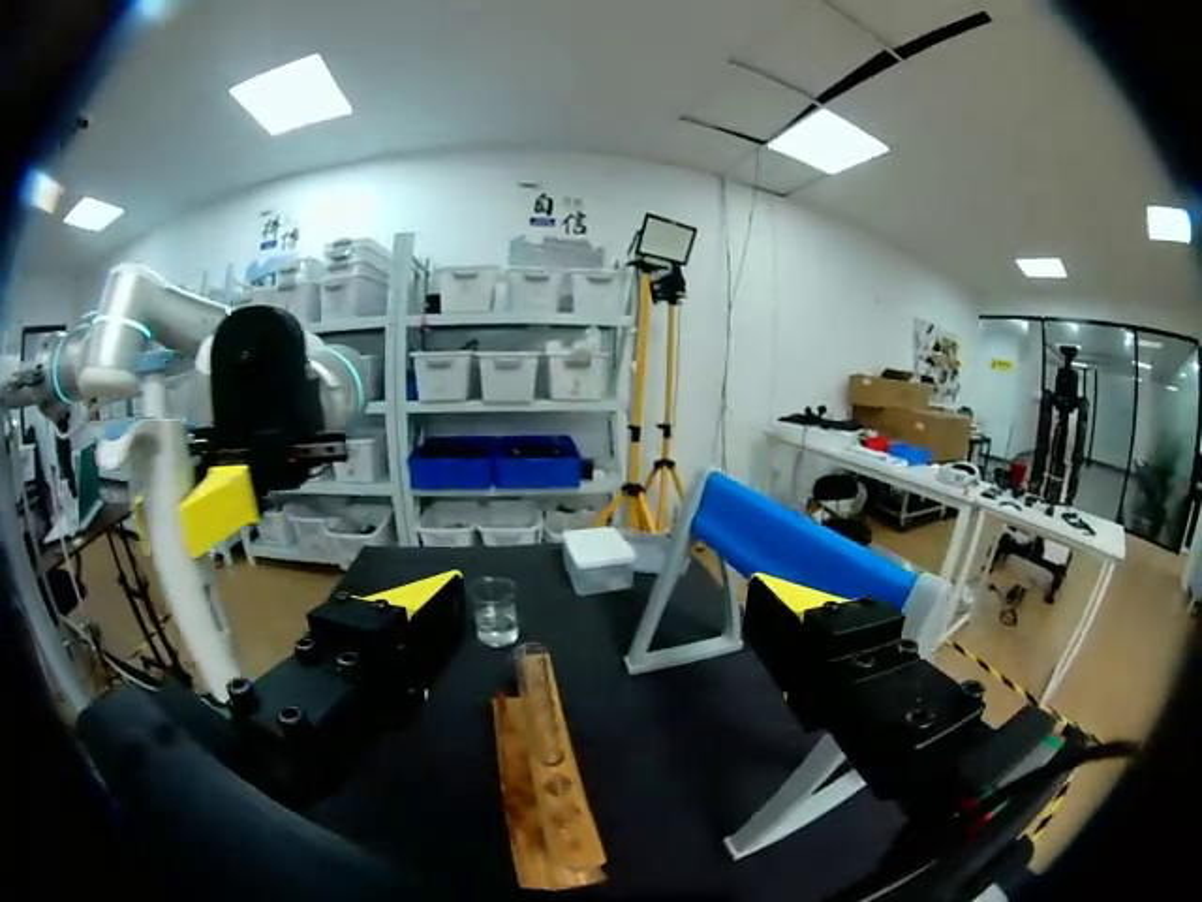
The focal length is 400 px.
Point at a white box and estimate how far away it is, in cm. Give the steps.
Pixel: (508, 371)
Opposite edges: (481, 376), (536, 376)
Apparent size = 536 - 481 = 55 px
Physical size ≈ 25.0 cm
Depth = focal length * physical size / apparent size = 400 * 25.0 / 55 = 181.8 cm
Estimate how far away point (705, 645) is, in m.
0.474
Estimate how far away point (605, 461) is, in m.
2.388
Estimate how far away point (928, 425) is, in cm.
226.1
